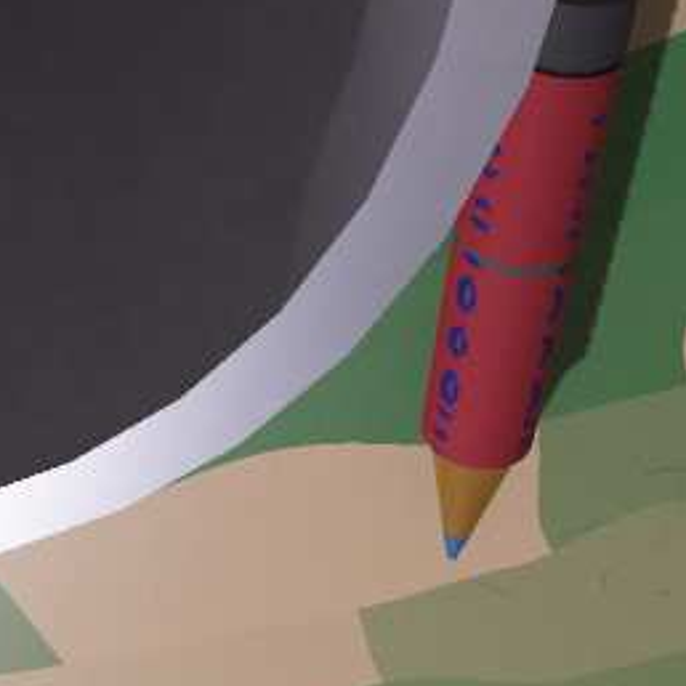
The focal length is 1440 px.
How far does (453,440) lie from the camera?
0.187 m

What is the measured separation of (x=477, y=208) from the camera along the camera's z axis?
16.6cm

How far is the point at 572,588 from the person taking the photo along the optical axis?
22.5cm

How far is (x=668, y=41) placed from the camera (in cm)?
16.5

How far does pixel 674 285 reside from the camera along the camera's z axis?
0.612ft
